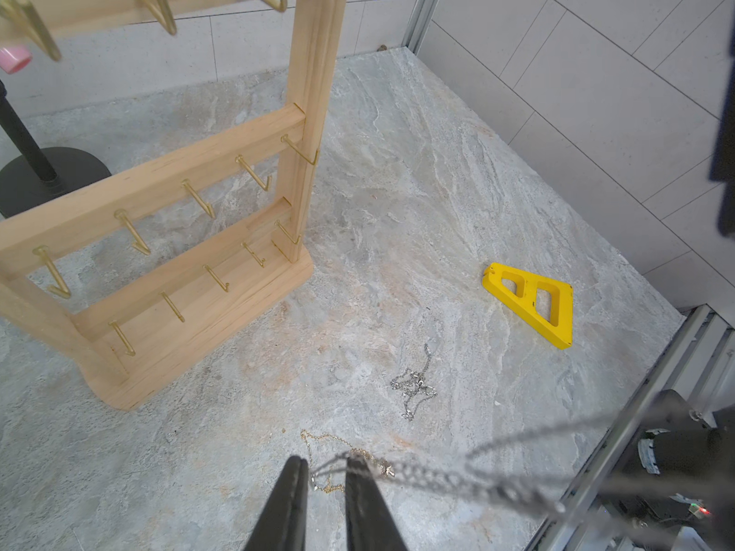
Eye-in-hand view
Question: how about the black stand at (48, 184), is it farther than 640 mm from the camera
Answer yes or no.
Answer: No.

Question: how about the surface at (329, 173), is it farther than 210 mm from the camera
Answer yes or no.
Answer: Yes.

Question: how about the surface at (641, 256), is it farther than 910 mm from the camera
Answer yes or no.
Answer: No.

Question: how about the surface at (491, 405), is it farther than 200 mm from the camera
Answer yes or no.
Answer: Yes.

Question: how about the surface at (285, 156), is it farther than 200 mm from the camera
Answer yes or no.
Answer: Yes.

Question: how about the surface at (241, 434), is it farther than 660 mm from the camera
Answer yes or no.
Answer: No.

